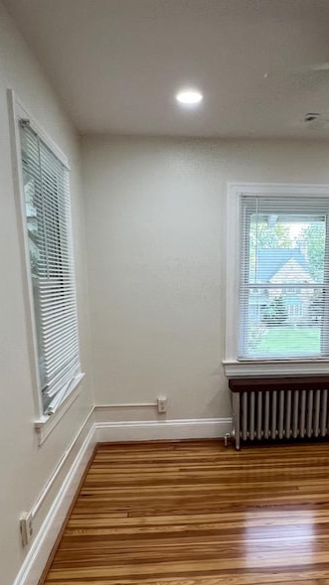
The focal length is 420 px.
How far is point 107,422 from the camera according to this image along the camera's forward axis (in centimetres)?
389

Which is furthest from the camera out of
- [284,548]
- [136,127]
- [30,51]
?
[136,127]

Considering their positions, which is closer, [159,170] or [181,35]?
[181,35]

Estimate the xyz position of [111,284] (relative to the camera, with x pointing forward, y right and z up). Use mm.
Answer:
(3859, -447, 19)

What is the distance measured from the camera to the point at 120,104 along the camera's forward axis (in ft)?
10.4

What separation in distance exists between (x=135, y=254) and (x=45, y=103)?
4.59ft

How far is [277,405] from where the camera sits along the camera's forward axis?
3.63 meters

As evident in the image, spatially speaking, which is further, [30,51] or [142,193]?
[142,193]

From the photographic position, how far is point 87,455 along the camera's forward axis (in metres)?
3.42

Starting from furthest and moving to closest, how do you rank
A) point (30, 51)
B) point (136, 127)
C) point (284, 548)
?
point (136, 127) → point (30, 51) → point (284, 548)

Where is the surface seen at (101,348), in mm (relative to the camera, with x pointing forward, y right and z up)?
(3868, -556, -546)

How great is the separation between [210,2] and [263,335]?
8.32 ft

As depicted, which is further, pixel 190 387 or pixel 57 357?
pixel 190 387

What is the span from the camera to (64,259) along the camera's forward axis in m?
2.98

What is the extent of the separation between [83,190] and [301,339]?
7.63ft

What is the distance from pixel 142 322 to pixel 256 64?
83.6 inches

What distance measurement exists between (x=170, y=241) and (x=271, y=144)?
3.92ft

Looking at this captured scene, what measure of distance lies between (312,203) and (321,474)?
236 cm

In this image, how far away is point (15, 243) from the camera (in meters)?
2.05

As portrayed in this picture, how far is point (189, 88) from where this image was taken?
2.88 meters

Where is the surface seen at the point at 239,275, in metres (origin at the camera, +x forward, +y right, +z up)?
(3.83, 0.68, 0.11)

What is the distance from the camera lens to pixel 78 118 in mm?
3505

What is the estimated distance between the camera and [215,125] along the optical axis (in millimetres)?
3529
